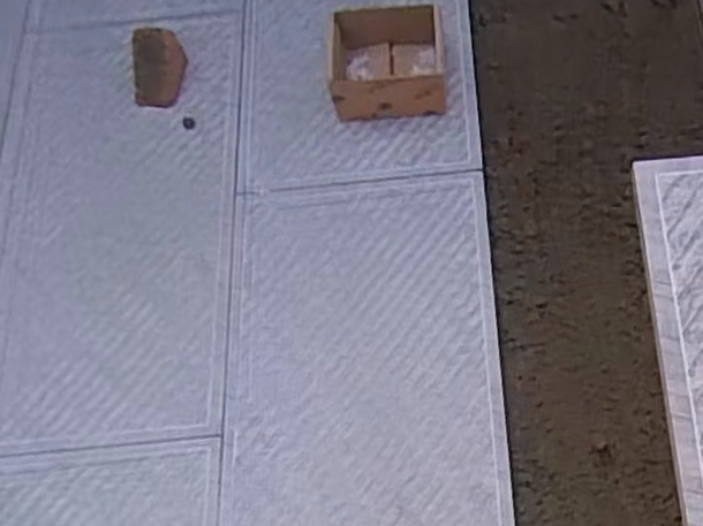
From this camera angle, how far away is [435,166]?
1040mm

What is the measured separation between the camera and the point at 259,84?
3.811ft

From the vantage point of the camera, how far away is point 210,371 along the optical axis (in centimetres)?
96.6

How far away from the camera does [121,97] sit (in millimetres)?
1178

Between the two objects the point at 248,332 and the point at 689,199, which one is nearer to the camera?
the point at 689,199

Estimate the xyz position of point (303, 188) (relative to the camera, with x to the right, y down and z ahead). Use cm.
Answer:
(-5.2, -8.8, 106.5)

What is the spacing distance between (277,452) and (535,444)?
0.894 feet

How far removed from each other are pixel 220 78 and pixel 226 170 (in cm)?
14.4

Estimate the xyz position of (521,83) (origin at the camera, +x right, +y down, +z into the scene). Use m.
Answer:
(0.220, -0.229, 1.085)

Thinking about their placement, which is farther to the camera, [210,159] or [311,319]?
[210,159]

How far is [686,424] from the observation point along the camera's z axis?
0.481 metres

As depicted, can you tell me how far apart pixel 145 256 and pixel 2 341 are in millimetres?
182

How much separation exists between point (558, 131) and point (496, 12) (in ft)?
0.686

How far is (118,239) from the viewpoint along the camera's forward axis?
108.5 cm

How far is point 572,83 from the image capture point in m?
1.065

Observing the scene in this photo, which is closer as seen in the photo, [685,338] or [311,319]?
[685,338]

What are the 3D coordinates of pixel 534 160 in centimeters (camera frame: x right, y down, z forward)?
(22.4, -12.5, 102.4)

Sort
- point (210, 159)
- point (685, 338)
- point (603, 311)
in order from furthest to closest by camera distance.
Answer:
point (210, 159)
point (603, 311)
point (685, 338)

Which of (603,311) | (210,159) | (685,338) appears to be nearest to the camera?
(685,338)

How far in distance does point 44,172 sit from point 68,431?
350mm

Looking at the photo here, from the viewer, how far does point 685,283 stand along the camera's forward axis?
0.516m

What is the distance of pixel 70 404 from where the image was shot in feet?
3.241

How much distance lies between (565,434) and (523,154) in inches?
14.19
